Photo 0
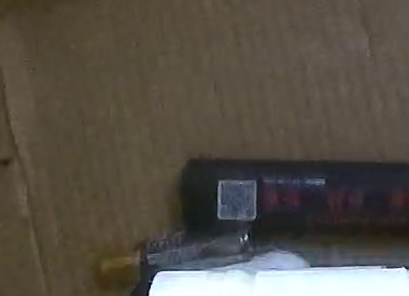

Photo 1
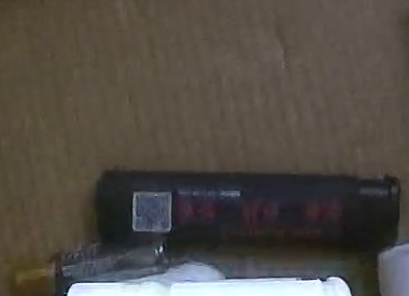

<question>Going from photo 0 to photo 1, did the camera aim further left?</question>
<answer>no</answer>
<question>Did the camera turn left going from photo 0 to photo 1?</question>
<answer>no</answer>
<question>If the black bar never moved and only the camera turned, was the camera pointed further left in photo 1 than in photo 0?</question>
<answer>no</answer>
